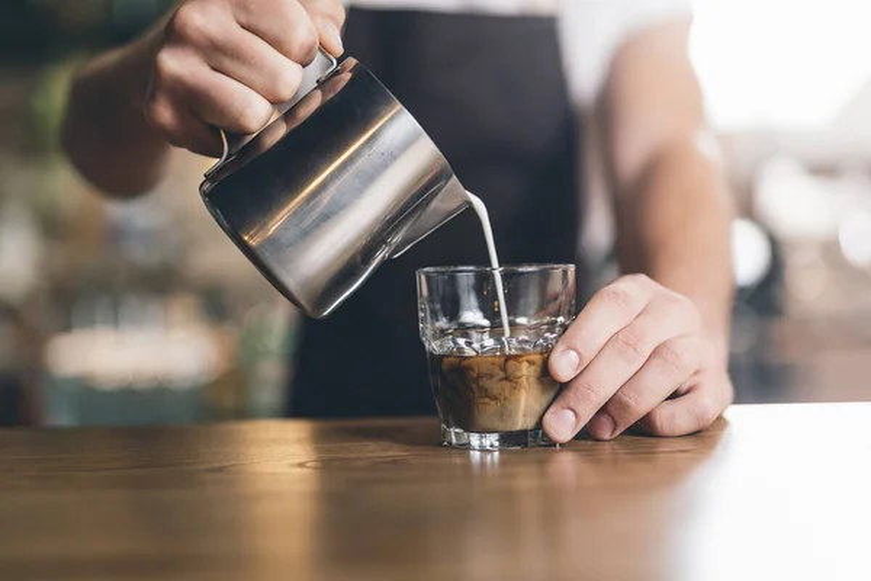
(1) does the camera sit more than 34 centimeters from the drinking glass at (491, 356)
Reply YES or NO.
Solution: YES
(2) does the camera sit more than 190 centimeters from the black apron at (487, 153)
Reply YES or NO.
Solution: NO
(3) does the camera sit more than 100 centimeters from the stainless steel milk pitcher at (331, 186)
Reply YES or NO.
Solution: NO
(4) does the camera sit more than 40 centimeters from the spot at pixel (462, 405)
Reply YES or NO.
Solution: YES
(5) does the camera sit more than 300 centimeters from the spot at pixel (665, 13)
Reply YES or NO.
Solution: NO
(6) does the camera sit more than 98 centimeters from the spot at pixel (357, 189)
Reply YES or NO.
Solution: NO
